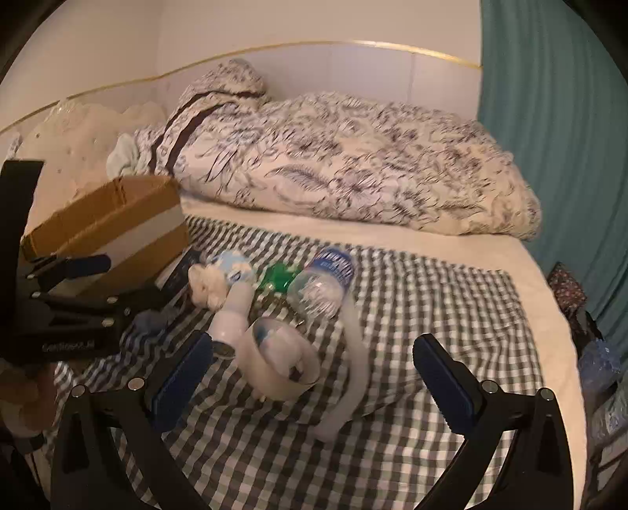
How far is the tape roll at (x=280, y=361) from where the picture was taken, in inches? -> 8.3
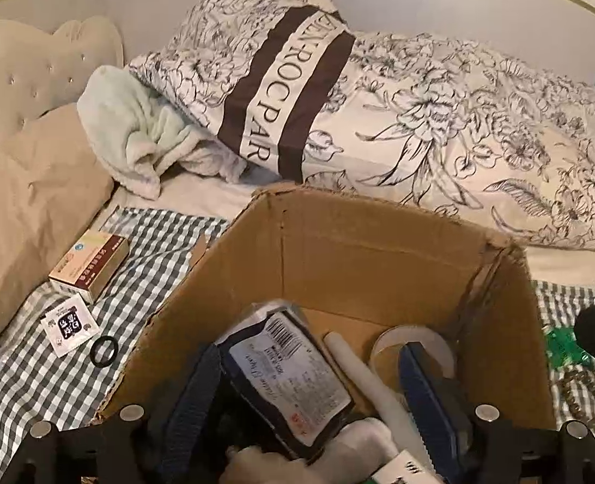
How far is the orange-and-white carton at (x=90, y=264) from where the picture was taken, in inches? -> 14.8
